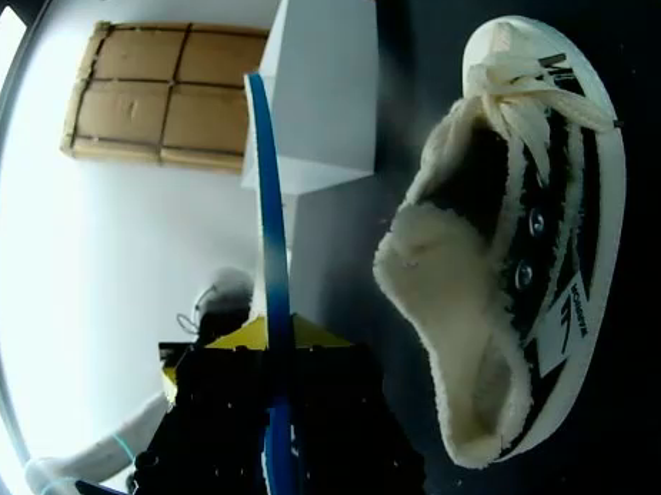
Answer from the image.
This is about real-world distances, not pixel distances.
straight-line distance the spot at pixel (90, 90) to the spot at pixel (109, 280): 1.038 metres.
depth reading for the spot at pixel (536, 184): 0.088 metres.
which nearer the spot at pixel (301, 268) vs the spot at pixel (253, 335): The spot at pixel (253, 335).
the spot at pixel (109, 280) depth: 1.277 metres.
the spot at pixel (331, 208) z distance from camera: 0.506 metres.
